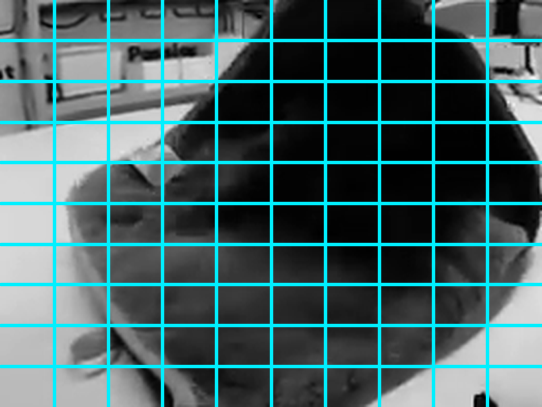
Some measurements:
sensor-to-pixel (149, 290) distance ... 227 mm.
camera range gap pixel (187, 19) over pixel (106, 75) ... 608 mm.
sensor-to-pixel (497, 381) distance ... 181 mm.
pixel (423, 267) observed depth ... 236 mm.
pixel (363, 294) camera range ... 222 mm.
